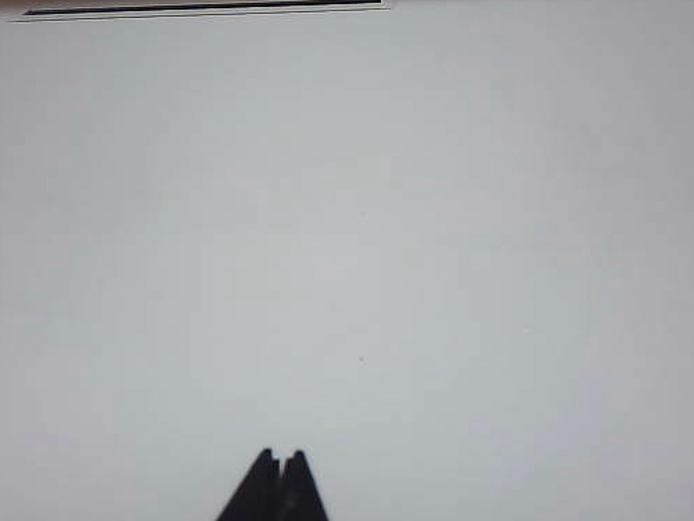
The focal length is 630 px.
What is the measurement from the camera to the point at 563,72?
0.44 m

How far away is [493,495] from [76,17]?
0.60 m

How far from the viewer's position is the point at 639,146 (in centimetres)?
36.0

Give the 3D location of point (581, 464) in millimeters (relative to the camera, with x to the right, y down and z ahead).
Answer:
(77, 67, 212)

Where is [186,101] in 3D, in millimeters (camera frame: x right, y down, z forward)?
(-117, -115, 453)

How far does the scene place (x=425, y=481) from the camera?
21.2 centimetres

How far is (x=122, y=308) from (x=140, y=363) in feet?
0.12

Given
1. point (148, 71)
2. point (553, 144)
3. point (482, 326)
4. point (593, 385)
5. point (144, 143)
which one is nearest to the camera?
point (593, 385)

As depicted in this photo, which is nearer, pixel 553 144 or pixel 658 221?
pixel 658 221

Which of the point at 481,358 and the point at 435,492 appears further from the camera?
the point at 481,358

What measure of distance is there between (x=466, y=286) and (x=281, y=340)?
85 mm

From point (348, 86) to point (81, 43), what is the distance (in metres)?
0.27

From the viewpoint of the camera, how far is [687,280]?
10.78 inches

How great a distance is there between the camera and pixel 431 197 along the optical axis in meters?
0.34

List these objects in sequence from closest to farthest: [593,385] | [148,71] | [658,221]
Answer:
[593,385]
[658,221]
[148,71]

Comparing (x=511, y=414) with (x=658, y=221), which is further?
(x=658, y=221)

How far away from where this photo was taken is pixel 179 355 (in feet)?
0.87

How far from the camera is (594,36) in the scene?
0.48 meters

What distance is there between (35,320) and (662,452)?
260mm

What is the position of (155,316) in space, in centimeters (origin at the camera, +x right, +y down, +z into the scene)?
(-8.6, 2.5, 28.4)

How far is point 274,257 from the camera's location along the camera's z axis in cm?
30.9

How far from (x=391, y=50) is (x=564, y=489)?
378mm

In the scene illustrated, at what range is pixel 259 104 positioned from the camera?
440 mm
